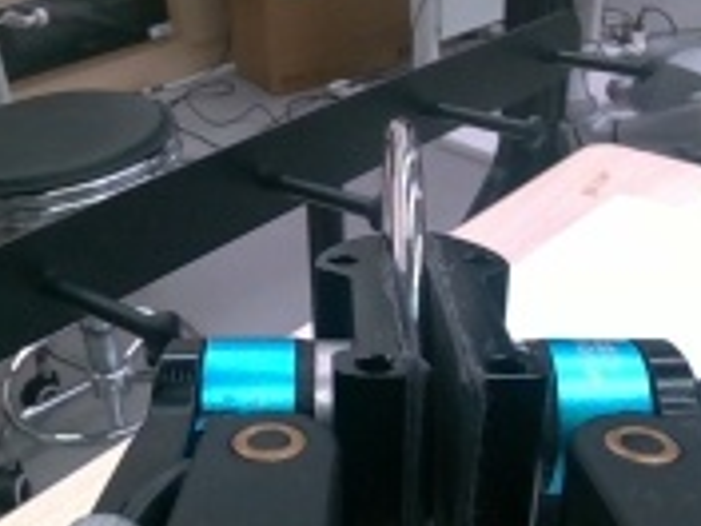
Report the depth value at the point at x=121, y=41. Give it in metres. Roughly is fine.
Approximately 2.72 m
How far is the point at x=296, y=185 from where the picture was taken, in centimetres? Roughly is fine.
Approximately 22 cm
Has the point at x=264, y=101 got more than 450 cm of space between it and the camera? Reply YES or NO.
NO
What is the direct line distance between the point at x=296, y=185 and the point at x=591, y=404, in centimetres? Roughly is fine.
Approximately 14 cm
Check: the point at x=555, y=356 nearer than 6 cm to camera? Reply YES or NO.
NO
